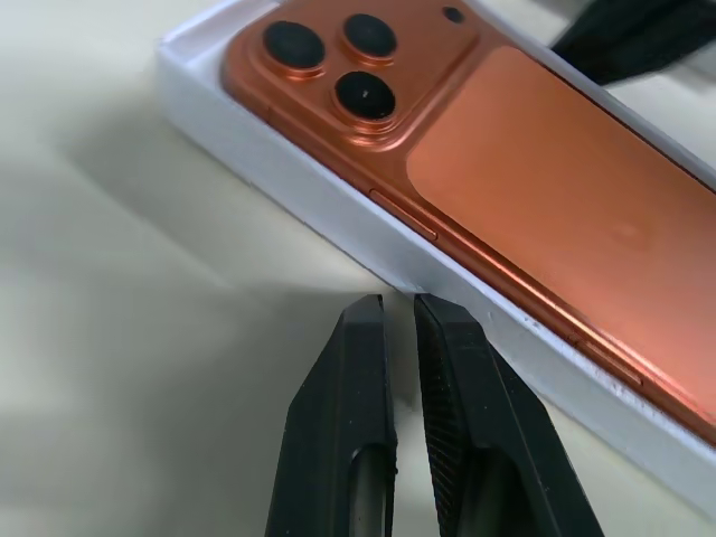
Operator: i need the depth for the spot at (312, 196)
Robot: The depth is 9.6 centimeters.
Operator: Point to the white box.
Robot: (337, 206)
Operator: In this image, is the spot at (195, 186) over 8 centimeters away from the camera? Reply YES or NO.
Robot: YES.
